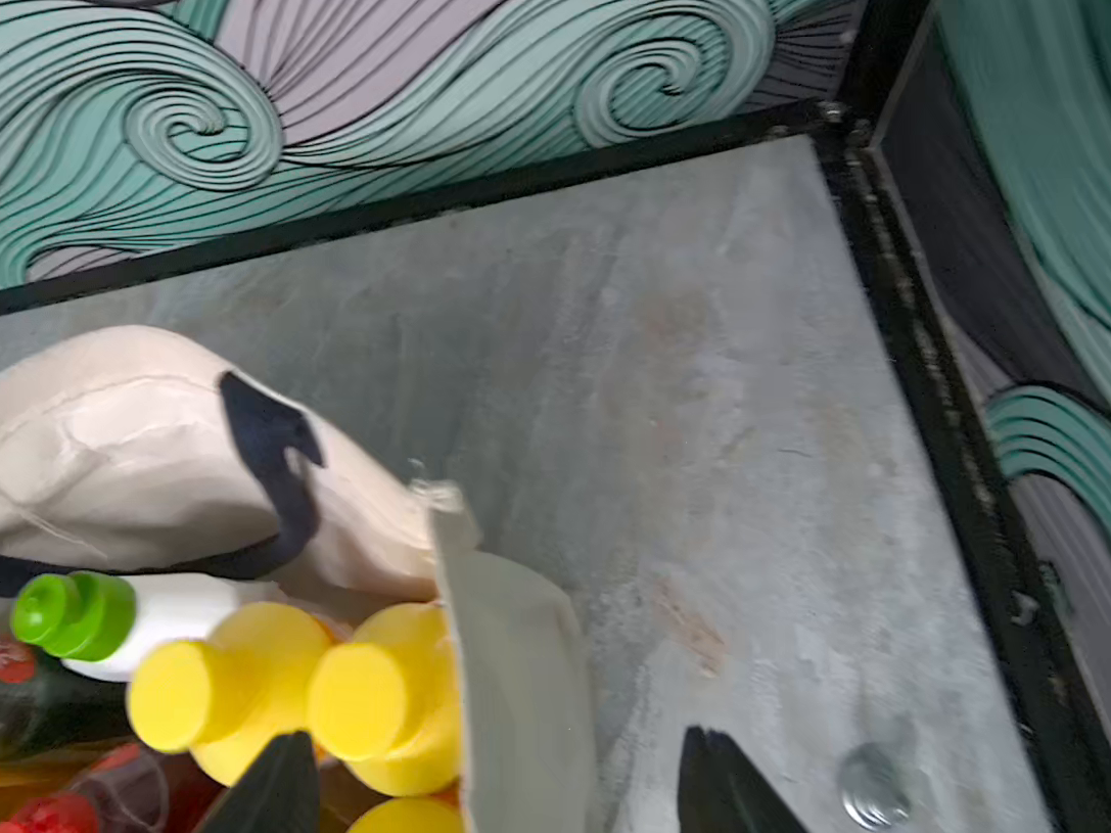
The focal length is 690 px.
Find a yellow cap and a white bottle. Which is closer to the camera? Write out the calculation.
Yellow cap: at (388, 680), depth ≈ 18.2 cm
White bottle: at (95, 620), depth ≈ 24.4 cm
Compare the depths: 18.2 < 24.4
Answer: yellow cap
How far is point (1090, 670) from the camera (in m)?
0.376
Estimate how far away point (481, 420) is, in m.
0.471
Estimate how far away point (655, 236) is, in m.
0.504
